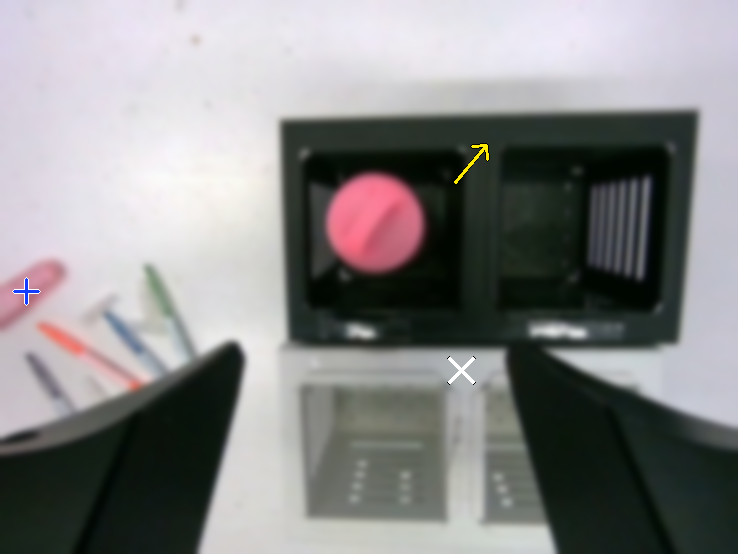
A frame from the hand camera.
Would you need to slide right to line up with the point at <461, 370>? Yes.
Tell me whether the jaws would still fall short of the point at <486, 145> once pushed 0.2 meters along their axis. No.
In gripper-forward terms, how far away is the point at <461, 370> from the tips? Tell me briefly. About 0.027 meters along the axis.
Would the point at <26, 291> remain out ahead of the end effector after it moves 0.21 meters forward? No.
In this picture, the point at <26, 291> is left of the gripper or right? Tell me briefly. Left.
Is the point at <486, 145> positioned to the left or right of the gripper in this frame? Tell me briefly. For the point at <486, 145>, it's right.
